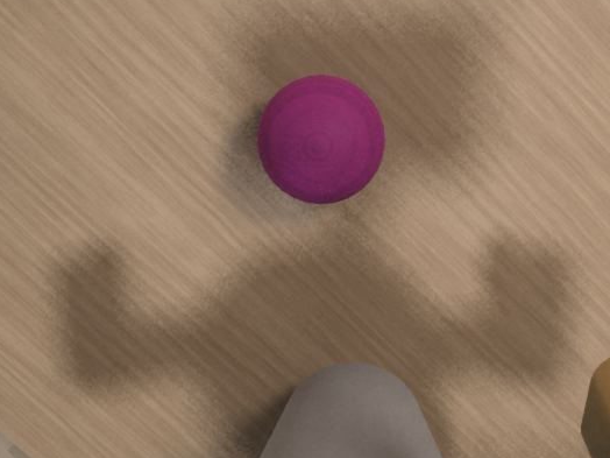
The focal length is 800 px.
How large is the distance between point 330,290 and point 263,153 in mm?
57

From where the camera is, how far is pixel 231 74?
247 millimetres

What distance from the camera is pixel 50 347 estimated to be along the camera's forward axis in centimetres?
27.0

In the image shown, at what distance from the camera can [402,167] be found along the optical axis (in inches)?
9.81

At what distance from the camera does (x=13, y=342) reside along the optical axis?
0.886 feet

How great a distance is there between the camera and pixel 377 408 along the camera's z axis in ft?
0.72

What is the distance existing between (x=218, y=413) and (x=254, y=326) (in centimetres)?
3.4

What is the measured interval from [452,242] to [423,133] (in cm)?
3.6

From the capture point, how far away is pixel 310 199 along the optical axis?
0.742 feet

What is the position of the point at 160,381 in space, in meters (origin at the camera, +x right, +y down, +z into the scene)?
(-0.049, 0.051, 0.270)

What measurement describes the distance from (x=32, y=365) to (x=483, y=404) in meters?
0.15

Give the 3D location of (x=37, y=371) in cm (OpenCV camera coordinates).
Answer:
(-9.0, 4.8, 27.2)

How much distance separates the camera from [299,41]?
0.799 ft

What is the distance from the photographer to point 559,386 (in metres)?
0.26

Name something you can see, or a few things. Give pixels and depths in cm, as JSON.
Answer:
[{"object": "ball", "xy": [320, 139], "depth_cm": 21.3}, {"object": "cup", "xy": [349, 450], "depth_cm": 18.6}]
